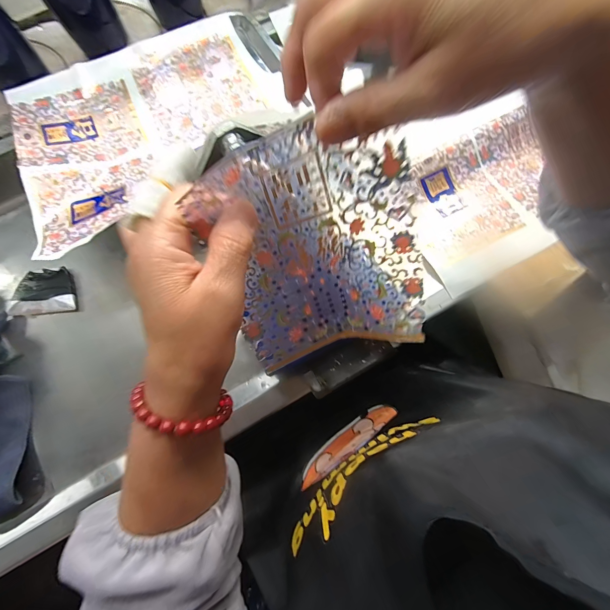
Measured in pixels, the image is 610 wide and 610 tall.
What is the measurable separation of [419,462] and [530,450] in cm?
6.0

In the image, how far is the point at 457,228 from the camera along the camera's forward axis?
0.385m

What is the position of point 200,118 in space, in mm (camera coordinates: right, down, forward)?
(-137, -245, 405)

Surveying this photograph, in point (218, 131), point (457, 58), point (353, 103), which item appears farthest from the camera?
point (218, 131)

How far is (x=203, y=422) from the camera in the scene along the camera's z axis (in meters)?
0.169

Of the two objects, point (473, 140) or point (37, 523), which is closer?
point (37, 523)

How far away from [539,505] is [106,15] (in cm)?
70.4

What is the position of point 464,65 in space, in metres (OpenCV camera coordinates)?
(0.064, -0.096, 0.124)

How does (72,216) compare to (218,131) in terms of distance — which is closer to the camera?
(218,131)

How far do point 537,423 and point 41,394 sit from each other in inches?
19.22

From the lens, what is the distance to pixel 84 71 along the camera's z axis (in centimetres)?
42.4

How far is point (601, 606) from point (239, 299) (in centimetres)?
17.7

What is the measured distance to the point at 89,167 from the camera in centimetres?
38.1

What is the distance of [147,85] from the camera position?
16.78 inches

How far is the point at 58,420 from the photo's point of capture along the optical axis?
36.8cm

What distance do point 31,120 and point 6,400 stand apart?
351 mm

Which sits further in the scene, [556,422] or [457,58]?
[556,422]

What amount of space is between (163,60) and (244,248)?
0.447 metres

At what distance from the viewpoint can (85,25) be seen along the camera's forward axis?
433mm

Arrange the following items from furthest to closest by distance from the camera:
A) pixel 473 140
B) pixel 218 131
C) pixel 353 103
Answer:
1. pixel 473 140
2. pixel 218 131
3. pixel 353 103

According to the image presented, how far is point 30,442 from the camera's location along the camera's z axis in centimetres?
34.4

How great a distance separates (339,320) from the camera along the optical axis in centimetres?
22.5

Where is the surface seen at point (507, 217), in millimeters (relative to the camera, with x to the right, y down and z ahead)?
(252, -108, 384)
